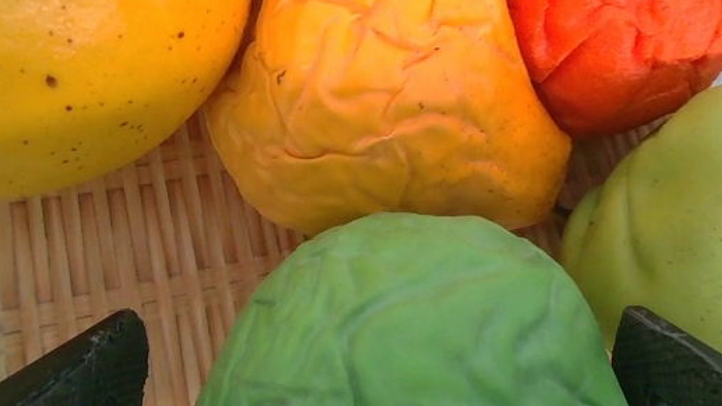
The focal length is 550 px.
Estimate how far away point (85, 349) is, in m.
0.078
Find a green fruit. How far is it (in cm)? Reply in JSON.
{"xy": [409, 371], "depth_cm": 6.5}
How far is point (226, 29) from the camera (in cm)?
8.7
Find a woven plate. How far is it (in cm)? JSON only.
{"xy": [95, 246], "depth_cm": 12.1}
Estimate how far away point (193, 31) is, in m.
0.081
